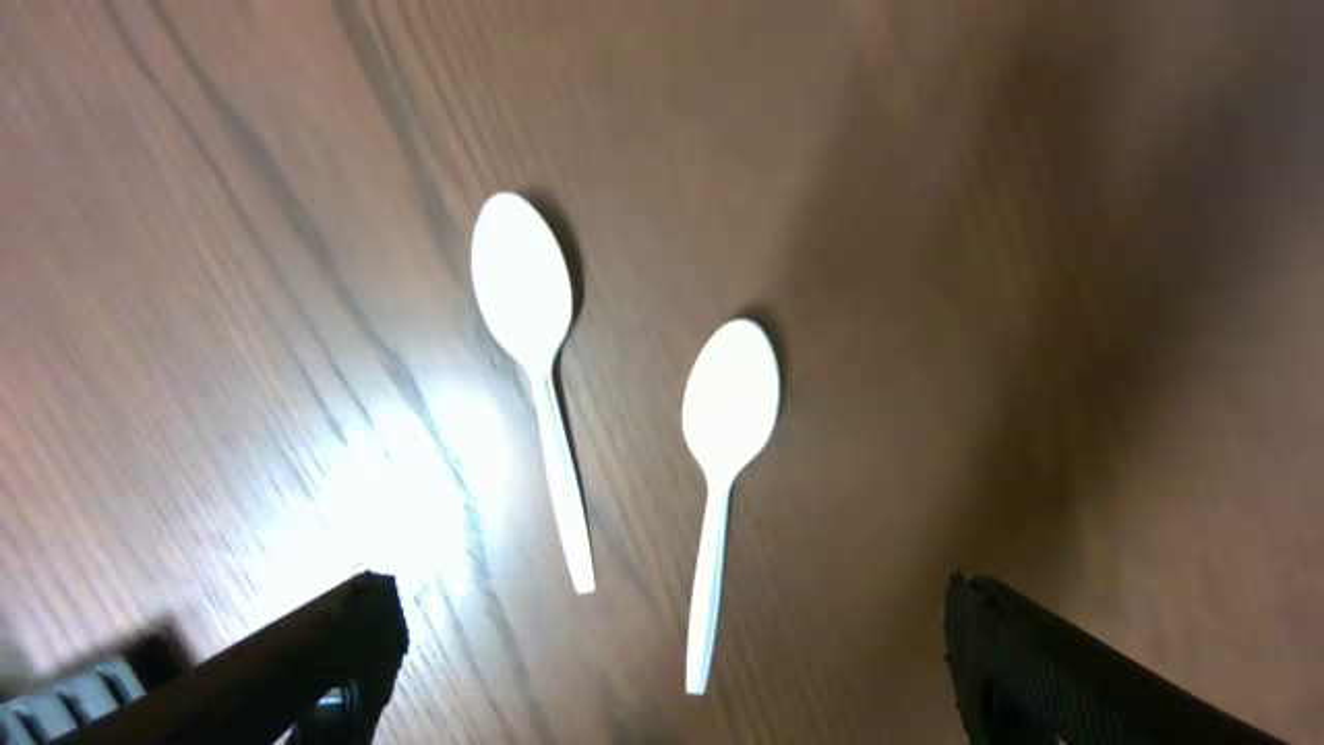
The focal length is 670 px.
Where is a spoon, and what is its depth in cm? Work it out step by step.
Position in the image: (522, 278)
Opposite edges: (501, 192), (590, 592)
Size in the image = sqrt((590 - 501)^2 + (592 - 192)^2) = 410 px
Physical size ≈ 17.2 cm
Depth = focal length * physical size / size in the image = 670 * 17.2 / 410 = 28.1 cm
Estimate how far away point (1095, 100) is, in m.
0.270
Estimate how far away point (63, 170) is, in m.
0.267
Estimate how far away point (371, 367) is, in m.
0.279
